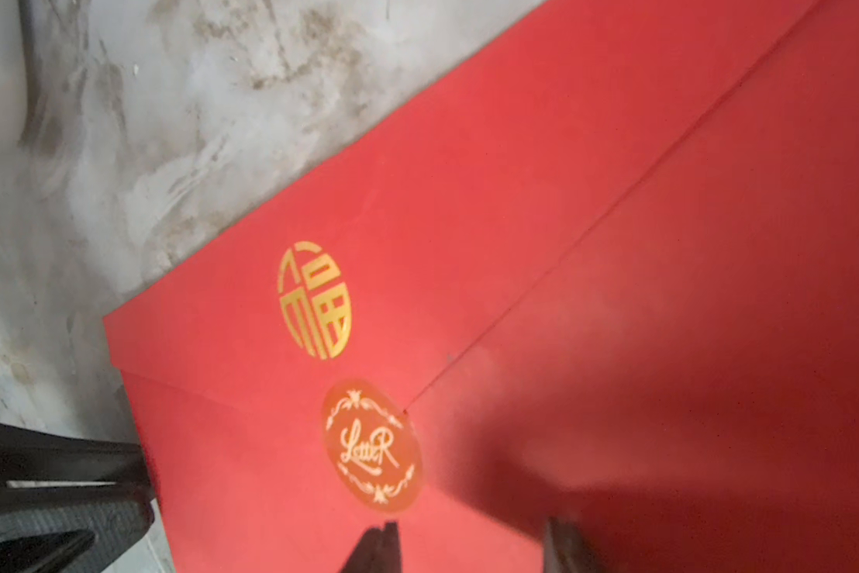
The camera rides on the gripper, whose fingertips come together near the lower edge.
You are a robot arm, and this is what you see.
### State whether the red envelope at (641, 291) appears left or right of the gripper.
right

